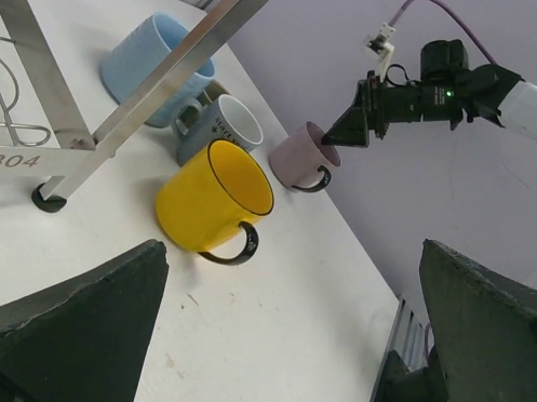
In terms of distance from the camera, is the yellow mug at pixel (x=218, y=195) closer or farther than the lilac mug at pixel (x=299, y=159)?
closer
Across the image, toward the lilac mug at pixel (x=299, y=159), which way does the light blue mug at pixel (x=132, y=62) need to go? Left or right?
right
To place the light blue mug at pixel (x=132, y=62) at the yellow mug at pixel (x=218, y=195), would a person move it down or up in the picture?
down
To get to the light blue mug at pixel (x=132, y=62), what vertical direction in the photo does the lilac mug at pixel (x=299, y=159) need to move in?
up
Which direction, right or left, would a robot push the yellow mug at pixel (x=218, y=195) to get it to the light blue mug at pixel (x=132, y=62)?
left
To reach the lilac mug at pixel (x=299, y=159), which is stationary, would the light blue mug at pixel (x=132, y=62) move closer to the camera or farther from the camera?
farther
Is the lilac mug at pixel (x=299, y=159) narrower than 4 cm or not?
no
